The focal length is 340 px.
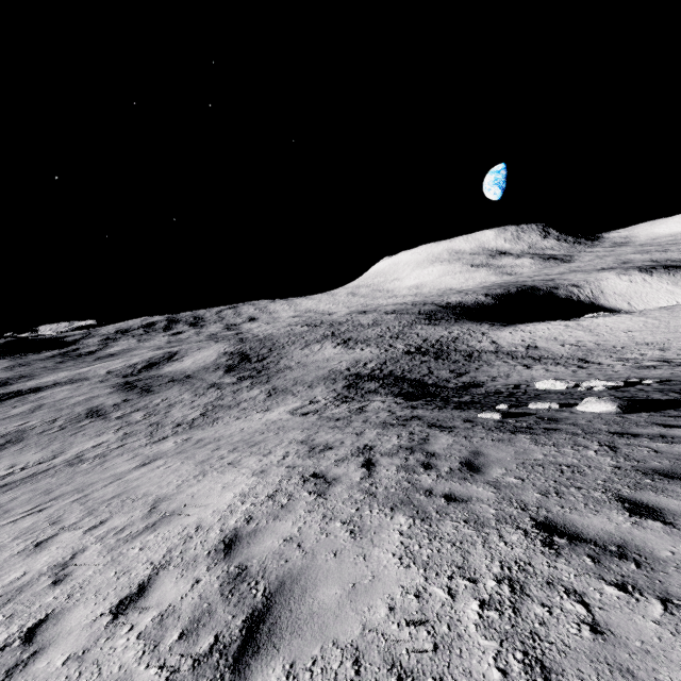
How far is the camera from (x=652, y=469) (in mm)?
4613

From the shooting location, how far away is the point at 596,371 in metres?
23.2

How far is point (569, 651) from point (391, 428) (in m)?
7.94

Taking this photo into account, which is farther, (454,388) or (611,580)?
(454,388)

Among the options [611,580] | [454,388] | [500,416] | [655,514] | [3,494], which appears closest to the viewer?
[611,580]

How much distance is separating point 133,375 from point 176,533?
65500mm

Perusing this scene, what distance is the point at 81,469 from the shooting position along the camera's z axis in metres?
15.8

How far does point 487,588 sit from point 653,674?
43.3 inches

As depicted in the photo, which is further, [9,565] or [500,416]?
[500,416]

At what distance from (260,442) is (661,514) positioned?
11.1 m

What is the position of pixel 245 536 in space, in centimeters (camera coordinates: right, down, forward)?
(-134, 276, 479)

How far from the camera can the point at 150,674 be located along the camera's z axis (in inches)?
113

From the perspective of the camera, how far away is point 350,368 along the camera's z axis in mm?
39875

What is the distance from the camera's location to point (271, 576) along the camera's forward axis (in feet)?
12.4

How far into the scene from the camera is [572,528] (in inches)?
139

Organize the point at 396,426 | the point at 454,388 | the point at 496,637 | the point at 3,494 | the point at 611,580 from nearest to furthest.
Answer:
the point at 496,637 < the point at 611,580 < the point at 396,426 < the point at 3,494 < the point at 454,388

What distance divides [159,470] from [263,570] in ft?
30.2

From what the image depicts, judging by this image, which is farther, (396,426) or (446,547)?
(396,426)

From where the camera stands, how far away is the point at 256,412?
23641 mm

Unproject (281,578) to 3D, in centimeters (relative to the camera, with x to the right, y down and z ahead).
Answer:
(-64, 259, 371)

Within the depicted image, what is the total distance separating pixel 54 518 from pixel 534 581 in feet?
35.2

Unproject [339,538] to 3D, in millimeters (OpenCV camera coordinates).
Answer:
(-7, 2445, 4195)

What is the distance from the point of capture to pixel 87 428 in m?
28.2
